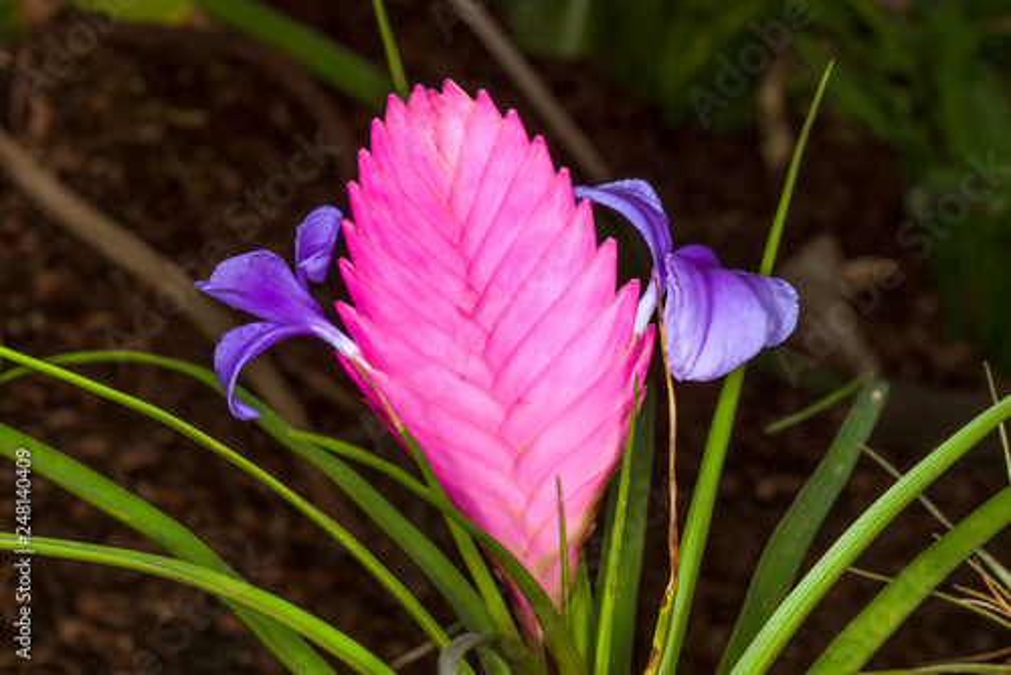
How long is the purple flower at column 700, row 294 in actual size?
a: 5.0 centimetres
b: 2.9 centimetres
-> a
